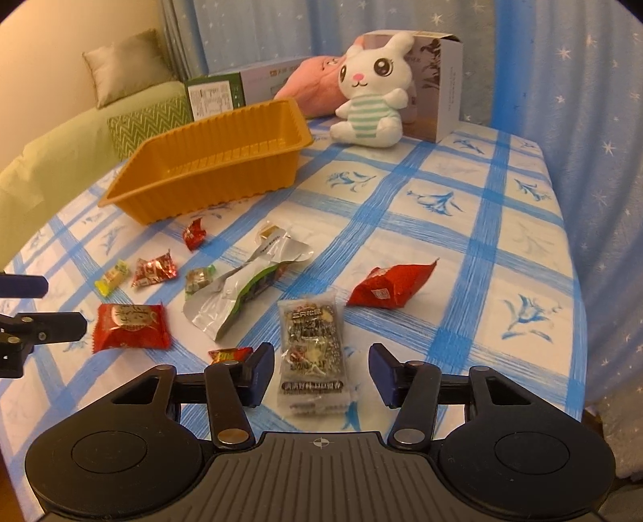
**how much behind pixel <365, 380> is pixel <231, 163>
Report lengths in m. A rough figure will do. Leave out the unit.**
0.10

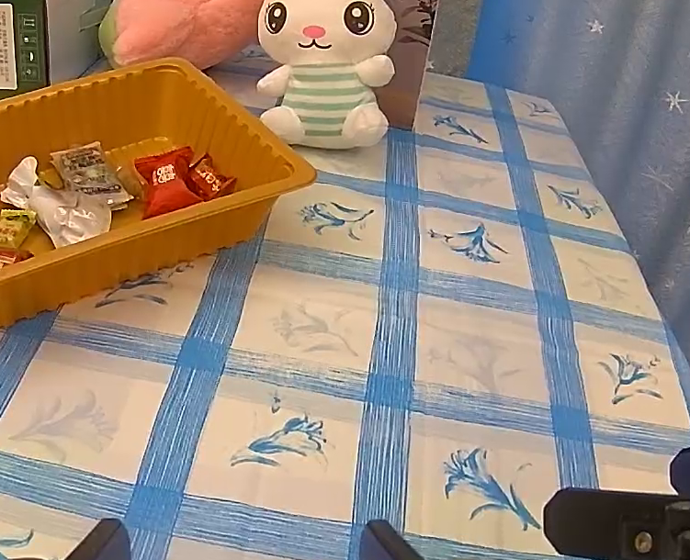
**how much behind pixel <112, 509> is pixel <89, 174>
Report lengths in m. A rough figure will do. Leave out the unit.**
0.17

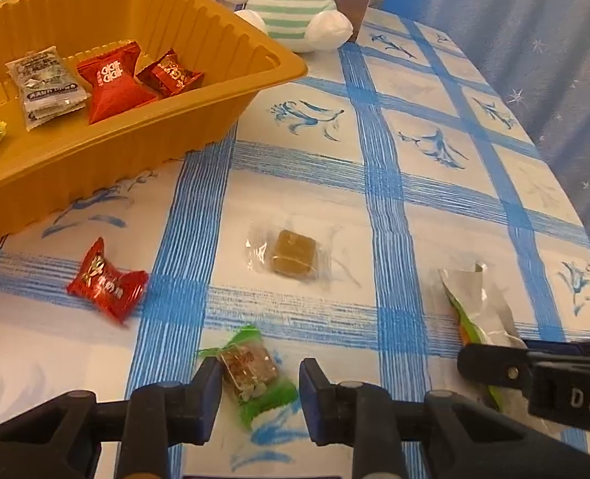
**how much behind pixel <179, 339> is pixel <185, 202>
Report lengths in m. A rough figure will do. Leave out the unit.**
0.05

